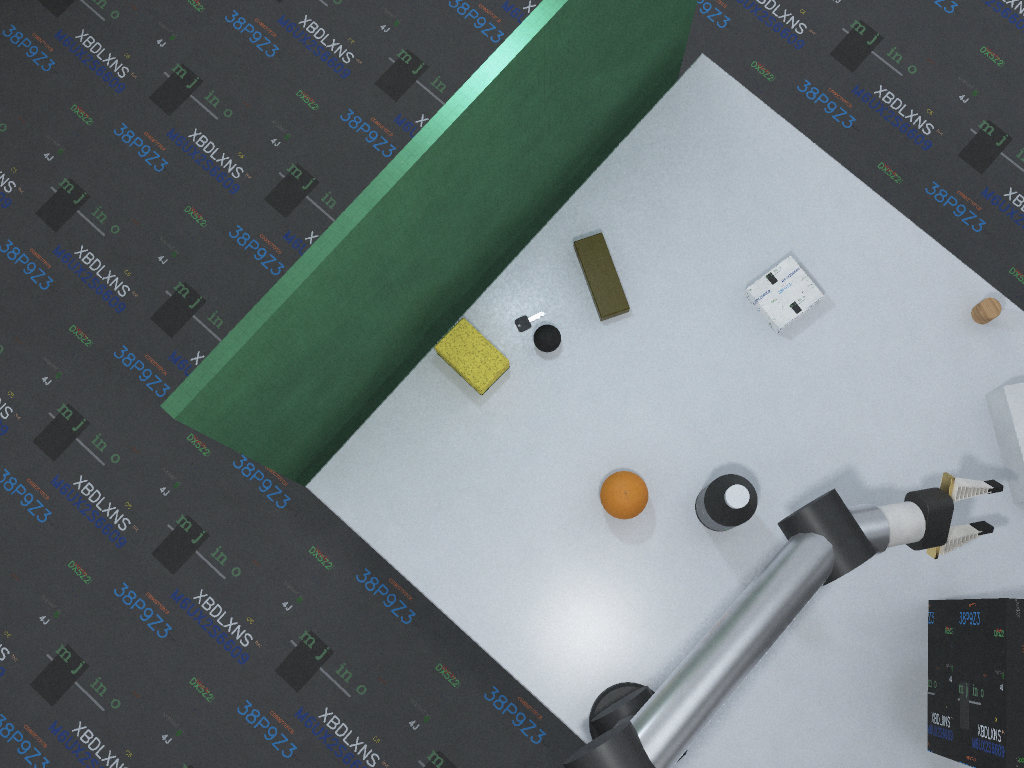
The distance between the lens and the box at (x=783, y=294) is 1.80m.
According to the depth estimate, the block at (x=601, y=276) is 1.81m from the camera.
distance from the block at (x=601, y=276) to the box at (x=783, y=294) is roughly 0.26m
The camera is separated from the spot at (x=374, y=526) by 1.78m.
